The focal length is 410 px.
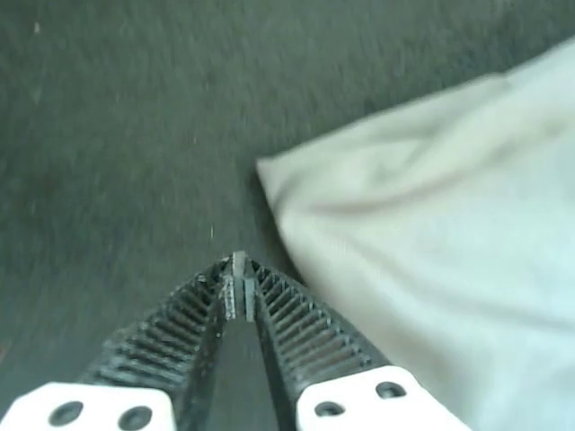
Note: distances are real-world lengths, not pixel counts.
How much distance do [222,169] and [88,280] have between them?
68 millimetres

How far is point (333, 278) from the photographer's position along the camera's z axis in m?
0.156

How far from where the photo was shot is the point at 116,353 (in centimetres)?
8.7

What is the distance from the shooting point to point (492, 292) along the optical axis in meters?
0.168

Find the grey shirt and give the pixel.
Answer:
(432, 243)

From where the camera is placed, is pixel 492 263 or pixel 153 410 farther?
pixel 492 263

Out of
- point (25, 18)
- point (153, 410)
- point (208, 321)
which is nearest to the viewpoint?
point (153, 410)

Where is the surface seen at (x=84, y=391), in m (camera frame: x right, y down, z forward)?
(-0.035, 0.033, 0.074)

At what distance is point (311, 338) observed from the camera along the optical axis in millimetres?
94

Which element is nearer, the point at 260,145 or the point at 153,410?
the point at 153,410

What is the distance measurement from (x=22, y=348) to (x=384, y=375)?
0.148m

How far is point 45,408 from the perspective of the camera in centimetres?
7.0

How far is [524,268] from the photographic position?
0.553ft

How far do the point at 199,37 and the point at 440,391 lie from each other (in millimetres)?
169

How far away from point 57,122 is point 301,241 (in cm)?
10.0

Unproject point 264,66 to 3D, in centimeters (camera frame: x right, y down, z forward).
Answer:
(-0.5, -5.3, 15.1)

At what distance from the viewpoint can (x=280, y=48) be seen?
0.493 feet

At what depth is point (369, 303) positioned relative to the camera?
16.0 cm
